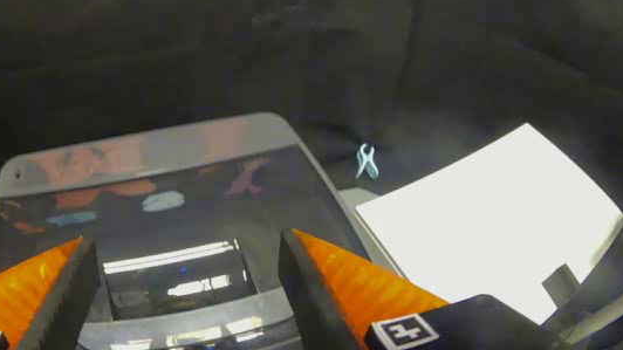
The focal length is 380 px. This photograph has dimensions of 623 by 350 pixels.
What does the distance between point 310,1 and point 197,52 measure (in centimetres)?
32.3

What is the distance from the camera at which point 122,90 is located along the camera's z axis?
810 millimetres

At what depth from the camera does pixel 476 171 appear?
616 mm

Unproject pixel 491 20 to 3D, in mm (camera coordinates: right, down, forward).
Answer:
(579, -454, 948)

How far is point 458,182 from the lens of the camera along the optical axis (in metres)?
0.591

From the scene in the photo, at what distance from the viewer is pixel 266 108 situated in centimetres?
105.5

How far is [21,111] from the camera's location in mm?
732

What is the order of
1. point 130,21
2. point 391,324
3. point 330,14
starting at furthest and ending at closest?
point 330,14
point 130,21
point 391,324

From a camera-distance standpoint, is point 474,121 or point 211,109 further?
point 474,121

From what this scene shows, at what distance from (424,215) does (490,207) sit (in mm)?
128

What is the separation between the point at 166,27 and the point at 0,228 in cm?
62.9

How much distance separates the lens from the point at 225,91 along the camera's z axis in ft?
3.110

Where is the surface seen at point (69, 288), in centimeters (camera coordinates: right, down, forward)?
(-7.4, 5.0, 10.4)

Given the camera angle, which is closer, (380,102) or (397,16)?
(397,16)

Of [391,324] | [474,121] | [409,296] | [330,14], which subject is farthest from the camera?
[474,121]

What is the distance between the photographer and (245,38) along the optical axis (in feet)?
2.783

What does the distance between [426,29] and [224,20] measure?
0.607m

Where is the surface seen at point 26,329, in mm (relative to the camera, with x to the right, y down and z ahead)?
(-69, 56, 74)

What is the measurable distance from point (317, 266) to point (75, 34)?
0.811 meters

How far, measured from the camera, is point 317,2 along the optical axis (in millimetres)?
861

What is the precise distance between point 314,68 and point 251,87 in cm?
19.1

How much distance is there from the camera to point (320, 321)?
0.360 ft

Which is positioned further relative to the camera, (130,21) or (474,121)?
(474,121)
